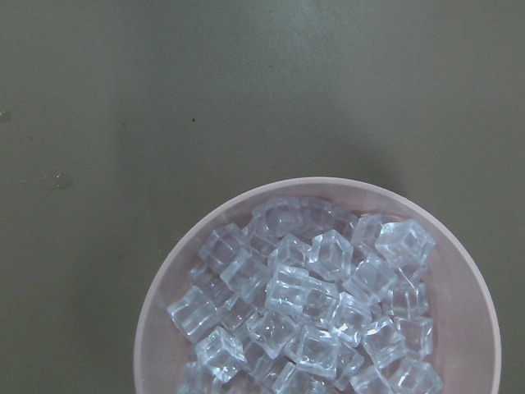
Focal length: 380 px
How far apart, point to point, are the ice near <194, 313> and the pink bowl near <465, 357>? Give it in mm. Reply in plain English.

Close to 168 millimetres.

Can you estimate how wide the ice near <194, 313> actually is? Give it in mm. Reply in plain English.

Something like 25 millimetres.

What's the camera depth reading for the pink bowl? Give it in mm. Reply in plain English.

It's roughly 230 millimetres from the lens.

